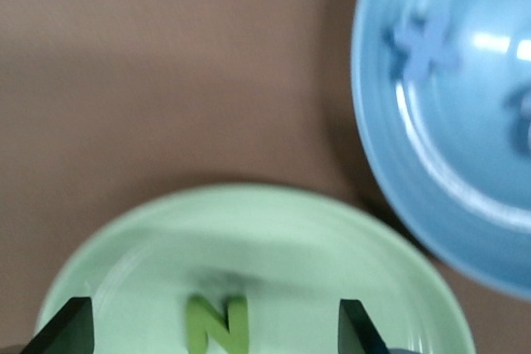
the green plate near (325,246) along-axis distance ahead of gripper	27 millimetres
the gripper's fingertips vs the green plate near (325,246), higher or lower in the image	lower
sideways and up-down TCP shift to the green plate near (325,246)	48 millimetres right, then 23 millimetres up
